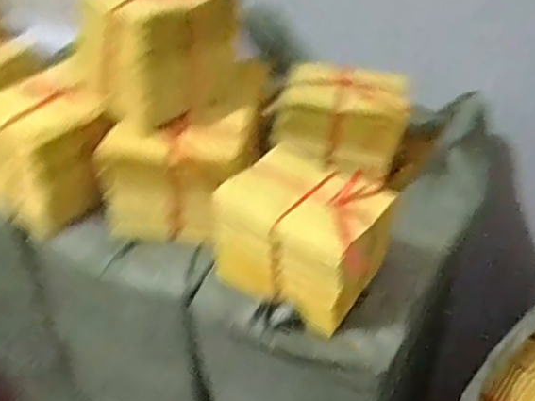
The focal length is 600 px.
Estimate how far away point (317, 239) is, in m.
0.62
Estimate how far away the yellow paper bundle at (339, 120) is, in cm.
84.9
